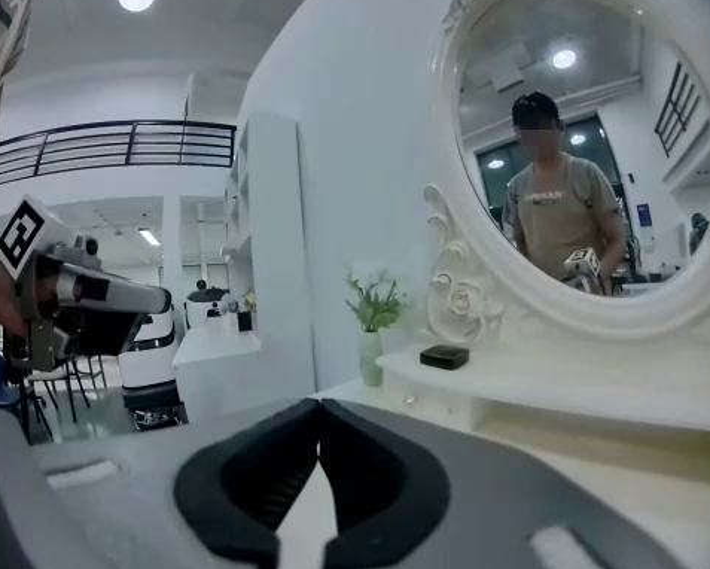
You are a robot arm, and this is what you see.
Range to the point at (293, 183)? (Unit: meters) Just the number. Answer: 1.031
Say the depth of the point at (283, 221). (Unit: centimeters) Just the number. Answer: 99.2
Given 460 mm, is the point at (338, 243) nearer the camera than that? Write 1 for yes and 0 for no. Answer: 0
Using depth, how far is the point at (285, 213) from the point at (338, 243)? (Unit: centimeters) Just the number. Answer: 36.7
